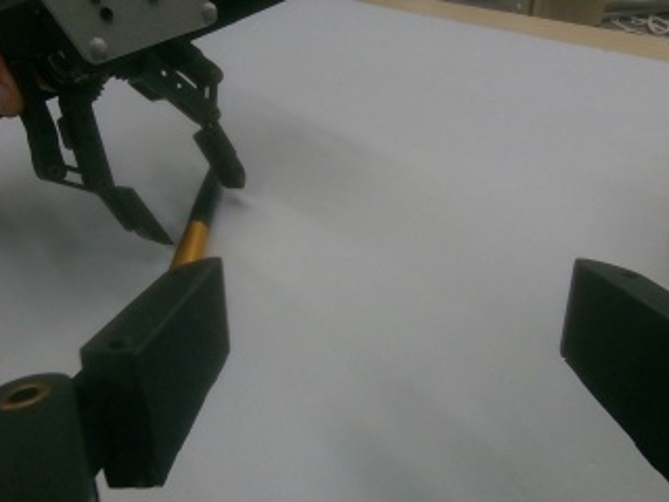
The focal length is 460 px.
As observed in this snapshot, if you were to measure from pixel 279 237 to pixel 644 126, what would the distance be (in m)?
0.251

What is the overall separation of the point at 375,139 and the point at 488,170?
0.285ft

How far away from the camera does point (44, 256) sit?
28.9 cm

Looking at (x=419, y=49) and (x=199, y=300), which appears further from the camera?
(x=419, y=49)

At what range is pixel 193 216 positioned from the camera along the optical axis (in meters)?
0.281

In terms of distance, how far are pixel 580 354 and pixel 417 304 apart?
0.423ft

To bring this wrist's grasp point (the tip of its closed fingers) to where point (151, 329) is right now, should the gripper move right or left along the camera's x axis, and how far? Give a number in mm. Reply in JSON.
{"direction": "left", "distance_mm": 42}

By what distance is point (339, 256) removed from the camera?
0.825 feet

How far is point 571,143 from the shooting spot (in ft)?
0.958

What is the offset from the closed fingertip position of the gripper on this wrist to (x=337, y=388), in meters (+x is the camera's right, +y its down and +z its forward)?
(-0.012, 0.052, 0.084)

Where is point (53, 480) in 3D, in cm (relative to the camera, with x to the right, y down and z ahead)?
(-2.9, 2.4, 4.8)

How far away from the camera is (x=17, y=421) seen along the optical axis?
5.8 centimetres

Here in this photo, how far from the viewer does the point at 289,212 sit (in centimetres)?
28.5

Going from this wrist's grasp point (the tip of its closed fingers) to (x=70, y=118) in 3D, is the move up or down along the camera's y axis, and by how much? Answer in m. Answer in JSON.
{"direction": "up", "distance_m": 0.070}

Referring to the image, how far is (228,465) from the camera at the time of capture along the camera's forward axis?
0.180 m

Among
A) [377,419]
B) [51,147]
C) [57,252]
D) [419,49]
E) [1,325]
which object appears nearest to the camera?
[377,419]

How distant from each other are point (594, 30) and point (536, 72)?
0.152 m

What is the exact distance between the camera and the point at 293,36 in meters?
0.492

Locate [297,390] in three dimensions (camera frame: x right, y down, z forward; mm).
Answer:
(-16, 61, 198)

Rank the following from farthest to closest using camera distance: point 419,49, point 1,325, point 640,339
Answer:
point 419,49, point 1,325, point 640,339

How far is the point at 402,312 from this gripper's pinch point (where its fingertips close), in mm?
111

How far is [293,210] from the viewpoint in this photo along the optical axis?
28.6 centimetres

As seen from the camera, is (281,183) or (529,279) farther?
(281,183)

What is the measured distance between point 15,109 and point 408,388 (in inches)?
8.33

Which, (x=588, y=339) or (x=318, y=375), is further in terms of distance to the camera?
(x=318, y=375)

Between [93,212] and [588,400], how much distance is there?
1.019 feet

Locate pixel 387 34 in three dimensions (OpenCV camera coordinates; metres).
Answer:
(0.055, -0.221, 0.462)
